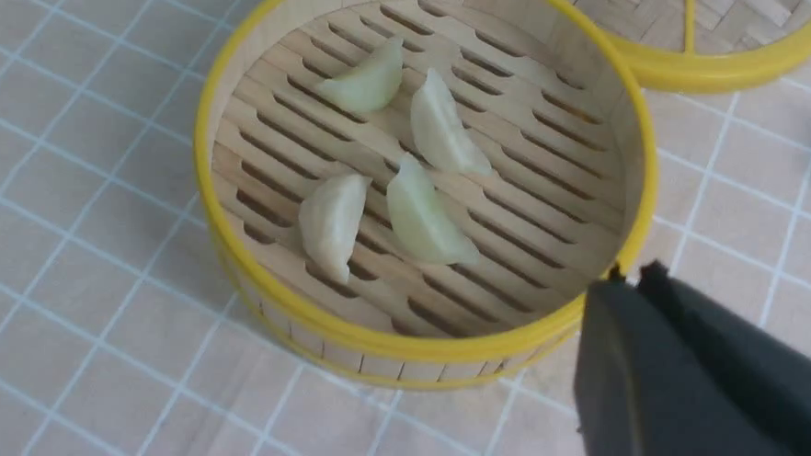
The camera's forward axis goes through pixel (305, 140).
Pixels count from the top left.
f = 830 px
[request] Roughly where is the round bamboo steamer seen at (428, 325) relative to the camera, in cm? Use x right, y forward, z up for the axes and give x, y, z.
[reply] (5.6, 37.7, -8.4)
[request] Please provide the camera-relative position of the pale dumpling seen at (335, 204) as an (x, y, z) triple in cm, using the convention x right, y forward, z up.
[reply] (1.4, 40.1, -3.1)
